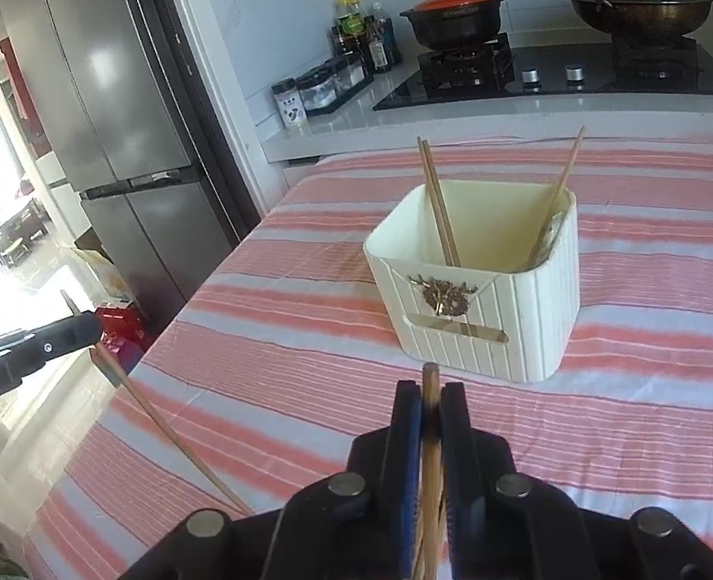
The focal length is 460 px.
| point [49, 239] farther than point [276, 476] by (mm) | 4210 |
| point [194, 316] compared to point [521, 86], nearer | point [194, 316] |
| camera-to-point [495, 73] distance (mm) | 880 |
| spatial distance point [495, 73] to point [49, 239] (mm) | 5478 |
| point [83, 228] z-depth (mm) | 2276 |
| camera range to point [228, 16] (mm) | 845 |
